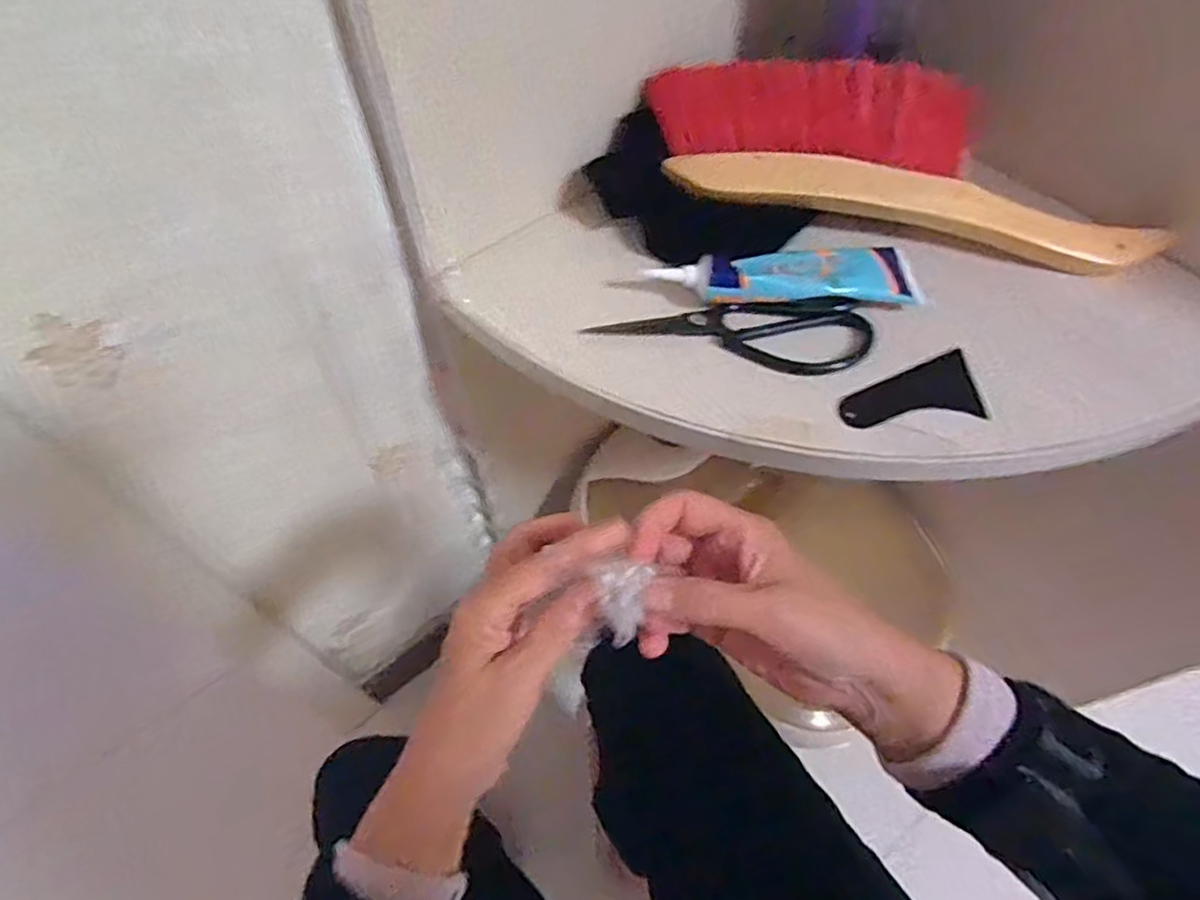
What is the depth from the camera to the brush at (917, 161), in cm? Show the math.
Edges: (662, 131), (1172, 235)
Physical size across the line of sight ≈ 38.3 cm
Apparent size = √((1172 - 662)² + (235 - 131)²) = 520 px
Focal length ≈ 680 px
Depth = focal length × physical size / apparent size = 680 × 38.3 / 520 = 50.1 cm
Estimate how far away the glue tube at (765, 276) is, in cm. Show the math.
Edges: (643, 276), (913, 278)
Physical size across the line of sight ≈ 18.6 cm
Apparent size = √((913 - 643)² + (278 - 276)²) = 270 px
Depth = focal length × physical size / apparent size = 680 × 18.6 / 270 = 46.8 cm
